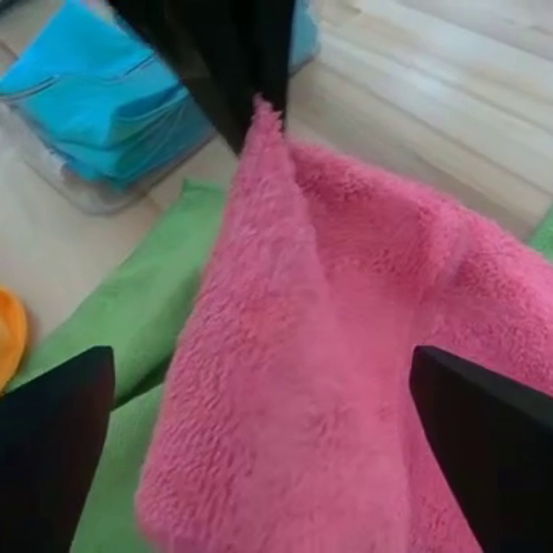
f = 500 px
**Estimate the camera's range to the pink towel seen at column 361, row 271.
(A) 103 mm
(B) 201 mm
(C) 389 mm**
(B) 201 mm

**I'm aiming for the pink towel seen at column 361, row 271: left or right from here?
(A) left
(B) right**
(B) right

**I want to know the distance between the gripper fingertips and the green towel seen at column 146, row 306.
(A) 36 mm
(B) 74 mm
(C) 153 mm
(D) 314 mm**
(C) 153 mm

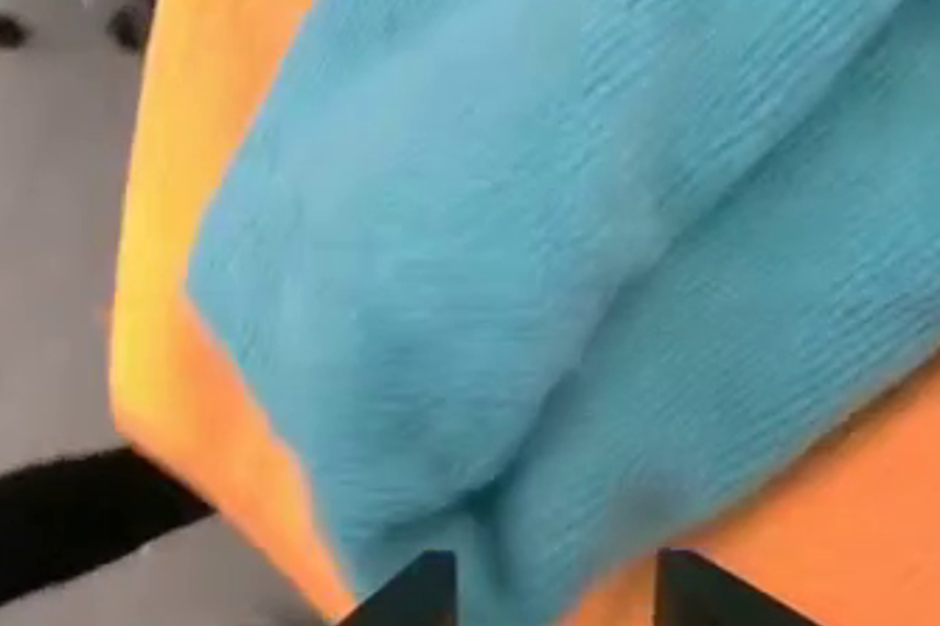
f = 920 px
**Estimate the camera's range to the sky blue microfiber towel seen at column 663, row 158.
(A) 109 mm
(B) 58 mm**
(A) 109 mm

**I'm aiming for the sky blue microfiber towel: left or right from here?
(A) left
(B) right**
(B) right

